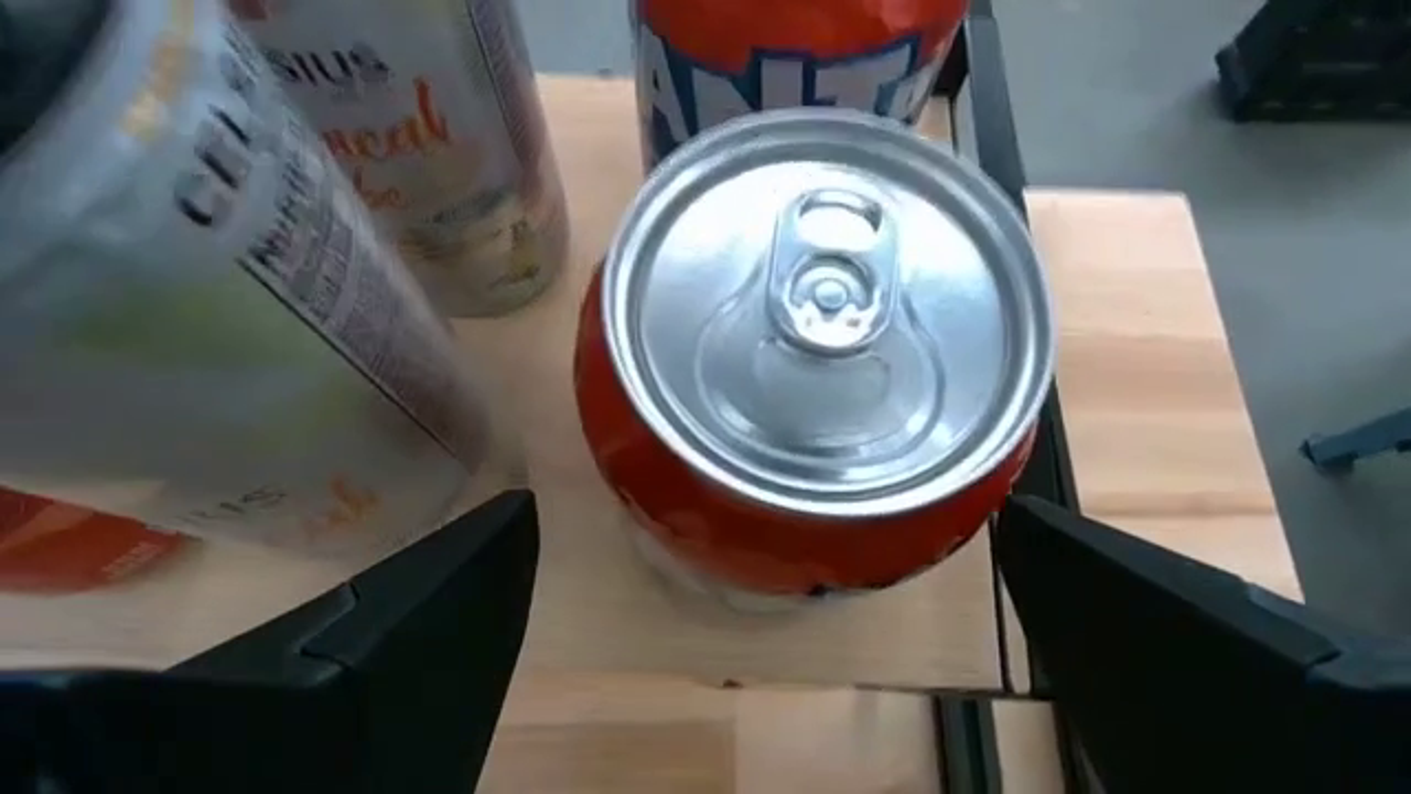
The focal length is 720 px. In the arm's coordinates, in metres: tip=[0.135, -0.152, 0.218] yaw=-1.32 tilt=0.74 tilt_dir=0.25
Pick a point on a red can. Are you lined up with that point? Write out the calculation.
Red can: pixel (821, 351)
Going straight down, the gripper lands at: (788, 519)
Error right in the picture ≈ 0.002 m
Error up in the picture ≈ 0.016 m
Picture right, in the arm's axes = (cos(yaw), sin(yaw)) = (cos(-1.32), sin(-1.32)) = (0.248, -0.969)
Picture up, in the arm's axes = (-sin(yaw), cos(yaw)) = (0.969, 0.248)
Move = error right × picture right + error up × picture up = 0.002 × (0.248, -0.969) + 0.016 × (0.969, 0.248) = (0.016, 0.002) m
New position = tip + move = (0.135, -0.152) + (0.016, 0.002) = (0.151, -0.150) m
Distance to move = √(0.016² + 0.002²) = 0.016 m
Lined up (within 0.02 m)? 0.016 < 0.02, so yes
